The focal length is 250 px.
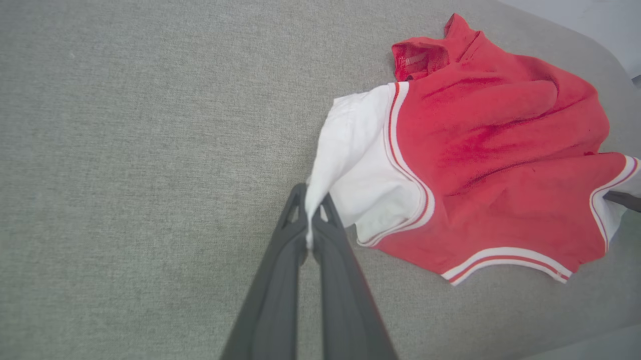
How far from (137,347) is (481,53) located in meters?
0.412

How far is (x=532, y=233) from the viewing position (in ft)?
0.769

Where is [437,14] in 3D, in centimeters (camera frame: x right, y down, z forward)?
(15.0, -20.1, 30.5)

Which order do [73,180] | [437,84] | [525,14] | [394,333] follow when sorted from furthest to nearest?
[525,14] > [437,84] > [394,333] > [73,180]

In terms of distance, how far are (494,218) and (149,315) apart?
0.286m

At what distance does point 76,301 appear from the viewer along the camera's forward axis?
0.142 metres

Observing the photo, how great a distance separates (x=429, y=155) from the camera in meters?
0.221

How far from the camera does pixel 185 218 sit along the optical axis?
167 mm

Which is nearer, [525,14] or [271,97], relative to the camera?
[271,97]

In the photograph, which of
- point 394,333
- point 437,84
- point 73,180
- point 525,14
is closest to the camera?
point 73,180

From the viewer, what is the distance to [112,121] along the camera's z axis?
0.172 meters

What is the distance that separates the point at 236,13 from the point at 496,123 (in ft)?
0.888

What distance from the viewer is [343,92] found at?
22.5cm

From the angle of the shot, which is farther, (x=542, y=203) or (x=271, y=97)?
(x=542, y=203)

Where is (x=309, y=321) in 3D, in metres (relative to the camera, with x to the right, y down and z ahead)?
(-0.007, 0.107, 0.174)

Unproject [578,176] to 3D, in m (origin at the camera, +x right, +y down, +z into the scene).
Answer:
(0.280, 0.005, 0.251)

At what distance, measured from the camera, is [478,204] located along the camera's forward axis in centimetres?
21.5

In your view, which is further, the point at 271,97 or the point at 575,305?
the point at 575,305

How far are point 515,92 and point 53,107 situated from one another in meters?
0.387

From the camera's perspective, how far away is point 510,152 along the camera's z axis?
0.238m

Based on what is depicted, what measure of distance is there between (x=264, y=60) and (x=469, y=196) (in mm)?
221

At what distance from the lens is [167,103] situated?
185 millimetres

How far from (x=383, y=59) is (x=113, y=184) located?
0.256 meters
